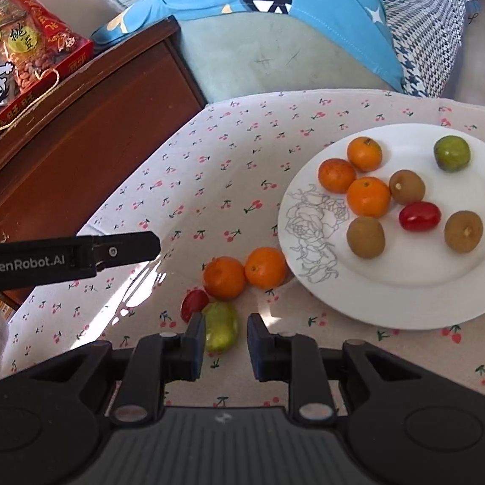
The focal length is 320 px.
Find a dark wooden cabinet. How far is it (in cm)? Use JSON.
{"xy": [66, 148], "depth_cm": 37.0}
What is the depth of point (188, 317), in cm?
22.3
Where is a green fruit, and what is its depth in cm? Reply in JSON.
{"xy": [451, 153], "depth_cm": 18.7}
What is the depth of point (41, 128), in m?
0.327
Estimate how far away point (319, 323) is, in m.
0.188
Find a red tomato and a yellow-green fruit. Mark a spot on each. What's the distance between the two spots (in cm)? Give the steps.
Red tomato: at (419, 216), depth ≈ 17.9 cm
Yellow-green fruit: at (222, 326), depth ≈ 19.4 cm
Offset in the image plane ≈ 14.8 cm
Depth offset = 19.4 - 17.9 = 1.5 cm
Straight-line distance = √(offset in the image plane² + depth offset²) = √(14.8² + 1.5²) = 14.9 cm
